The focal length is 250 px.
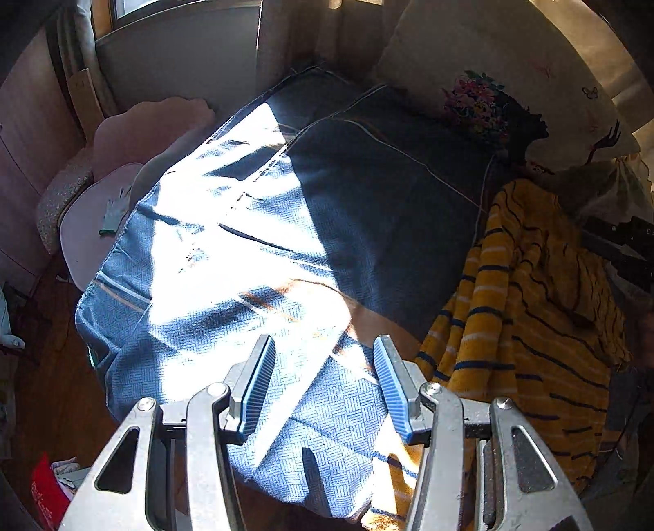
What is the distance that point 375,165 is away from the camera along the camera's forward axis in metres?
0.250

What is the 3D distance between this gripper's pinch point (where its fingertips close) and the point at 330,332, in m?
0.051

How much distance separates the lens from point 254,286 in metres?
0.184

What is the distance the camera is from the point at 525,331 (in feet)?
0.649

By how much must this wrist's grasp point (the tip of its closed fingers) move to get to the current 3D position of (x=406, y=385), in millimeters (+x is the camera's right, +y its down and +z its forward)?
(29, 4, -51)

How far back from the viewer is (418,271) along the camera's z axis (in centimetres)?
21.0

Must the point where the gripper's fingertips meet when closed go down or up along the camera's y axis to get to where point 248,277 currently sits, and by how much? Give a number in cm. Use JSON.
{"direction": "up", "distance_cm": 3.2}

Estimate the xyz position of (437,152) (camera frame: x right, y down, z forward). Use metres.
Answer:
(0.146, -0.158, 0.276)

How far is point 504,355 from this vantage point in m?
0.163

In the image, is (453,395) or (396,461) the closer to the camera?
(453,395)

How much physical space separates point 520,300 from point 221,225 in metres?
0.281

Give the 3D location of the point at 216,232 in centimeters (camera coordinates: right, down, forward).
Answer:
(-9.1, -3.6, 19.7)

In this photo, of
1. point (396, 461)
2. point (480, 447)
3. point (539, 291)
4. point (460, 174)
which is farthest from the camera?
point (460, 174)

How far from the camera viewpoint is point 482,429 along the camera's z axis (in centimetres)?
6.0

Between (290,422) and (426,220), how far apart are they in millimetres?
215

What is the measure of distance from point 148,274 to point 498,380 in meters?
0.303

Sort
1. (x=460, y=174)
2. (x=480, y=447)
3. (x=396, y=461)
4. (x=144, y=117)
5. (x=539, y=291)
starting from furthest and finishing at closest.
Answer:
(x=144, y=117) → (x=460, y=174) → (x=539, y=291) → (x=396, y=461) → (x=480, y=447)

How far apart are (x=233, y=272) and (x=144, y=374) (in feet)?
0.350

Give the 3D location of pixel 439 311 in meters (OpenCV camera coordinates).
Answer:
(0.098, 0.031, 0.199)

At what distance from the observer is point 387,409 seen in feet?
0.535

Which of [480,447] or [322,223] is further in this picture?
[322,223]

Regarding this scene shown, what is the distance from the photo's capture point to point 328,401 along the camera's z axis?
0.161 metres

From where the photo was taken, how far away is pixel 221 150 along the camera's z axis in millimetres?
233

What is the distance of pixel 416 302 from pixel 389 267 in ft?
0.121

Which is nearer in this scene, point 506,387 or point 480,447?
point 480,447

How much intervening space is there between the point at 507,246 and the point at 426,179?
4.62 inches

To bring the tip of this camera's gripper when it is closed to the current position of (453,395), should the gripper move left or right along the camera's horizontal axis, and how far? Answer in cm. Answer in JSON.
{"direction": "right", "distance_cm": 4.4}
